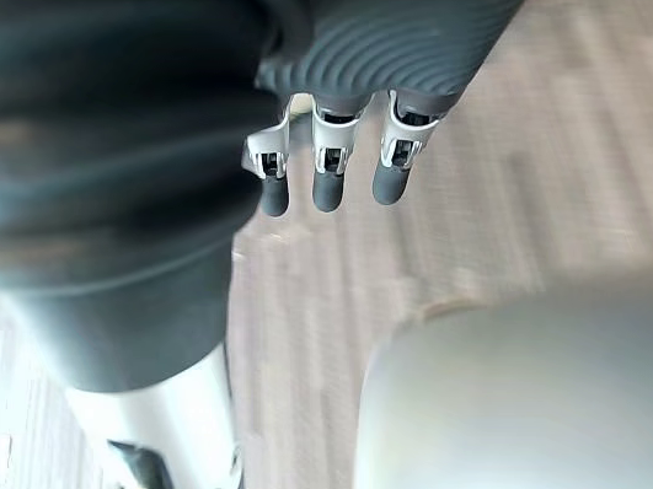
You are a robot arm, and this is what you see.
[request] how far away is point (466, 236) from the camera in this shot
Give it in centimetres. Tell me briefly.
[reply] Measured from the camera, point (466, 236) is 60.7 centimetres away.
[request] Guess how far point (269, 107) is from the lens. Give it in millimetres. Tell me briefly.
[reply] From the viewpoint of this photo, point (269, 107) is 65 millimetres away.
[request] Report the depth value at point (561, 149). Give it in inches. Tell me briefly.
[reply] Along the camera's viewing axis, point (561, 149) is 22.3 inches out.
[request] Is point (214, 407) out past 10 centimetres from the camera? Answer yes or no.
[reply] no
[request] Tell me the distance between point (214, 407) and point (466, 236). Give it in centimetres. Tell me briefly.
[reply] The vector from point (214, 407) to point (466, 236) has a length of 59.0 centimetres.
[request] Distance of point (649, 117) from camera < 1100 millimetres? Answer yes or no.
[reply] yes
